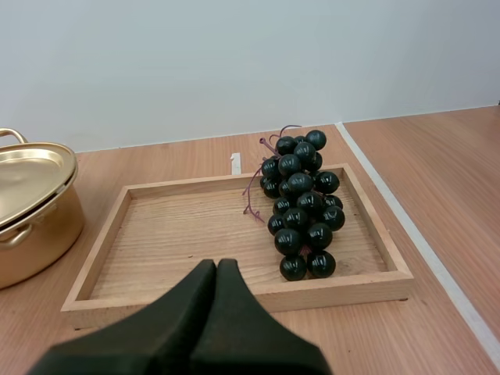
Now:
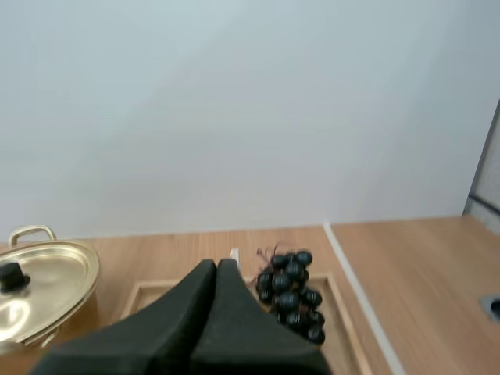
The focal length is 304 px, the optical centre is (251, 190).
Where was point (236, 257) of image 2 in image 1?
[237, 161]
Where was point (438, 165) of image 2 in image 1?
[476, 39]
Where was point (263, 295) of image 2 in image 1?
[269, 187]
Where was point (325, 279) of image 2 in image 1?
[341, 169]
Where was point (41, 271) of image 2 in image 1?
[6, 172]
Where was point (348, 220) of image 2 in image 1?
[364, 118]
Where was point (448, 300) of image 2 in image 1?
[485, 185]
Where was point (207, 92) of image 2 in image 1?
out of view
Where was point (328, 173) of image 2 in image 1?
[341, 57]
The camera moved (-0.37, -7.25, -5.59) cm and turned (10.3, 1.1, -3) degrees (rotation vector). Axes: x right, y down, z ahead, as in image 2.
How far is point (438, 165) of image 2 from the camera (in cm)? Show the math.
In image 1: (476, 39)
Lens distortion: small
Corrected for the turn = (476, 39) rotated by (-10.3, -1.1, 3) degrees = (459, 114)
Shift in y = 114 - 165 = -51 px
Pixels from centre = 114 - 190 = -76 px
Depth = (focal length * move down - pixels from centre * move ahead) / shift = (304 * (-7.25) - (-76) * (-5.59)) / (-51) = (-2204 - 424.84) / (-51) = -2628.84 / (-51) = 51.5 cm
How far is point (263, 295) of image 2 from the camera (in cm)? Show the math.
In image 1: (269, 187)
Lens distortion: small
Corrected for the turn = (269, 187) rotated by (-10.3, -1.1, 3) degrees = (262, 243)
Shift in y = 243 - 295 = -52 px
Pixels from centre = 243 - 190 = 53 px
Depth = (focal length * move down - pixels from centre * move ahead) / shift = (304 * (-7.25) - 53 * (-5.59)) / (-52) = (-2204 - (-296.27)) / (-52) = -1907.73 / (-52) = 36.7 cm
